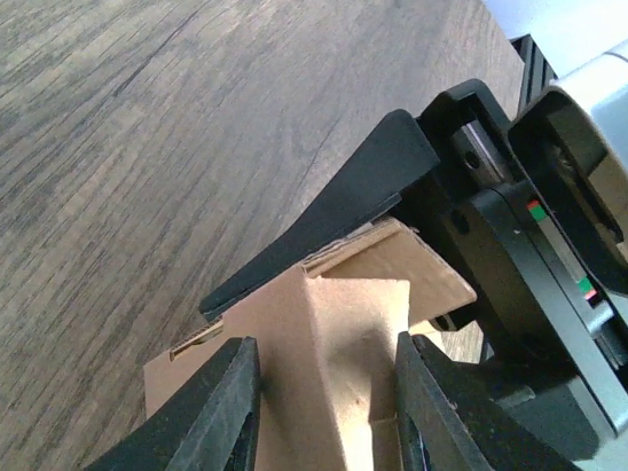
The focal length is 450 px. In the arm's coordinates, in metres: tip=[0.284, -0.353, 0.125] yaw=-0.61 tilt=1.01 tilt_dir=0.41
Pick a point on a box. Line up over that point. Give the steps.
Box: pixel (326, 322)
Spot straight below the gripper: (327, 363)
Gap right in the image: about -0.009 m
Gap up in the image: about 0.007 m
Image right, in the arm's axes = (cos(yaw), sin(yaw)) = (cos(-0.61), sin(-0.61)) = (0.820, -0.573)
Image up, in the arm's axes = (-sin(yaw), cos(yaw)) = (0.573, 0.820)
Move = gap right * image right + gap up * image up = -0.009 * (0.820, -0.573) + 0.007 * (0.573, 0.820) = (-0.003, 0.011) m
Target = tip + move = (0.284, -0.353) + (-0.003, 0.011) = (0.281, -0.342) m
Distance to move = sqrt((-0.003)^2 + 0.011^2) = 0.011 m
Already lined up (within 0.02 m)? 0.011 < 0.02, so yes
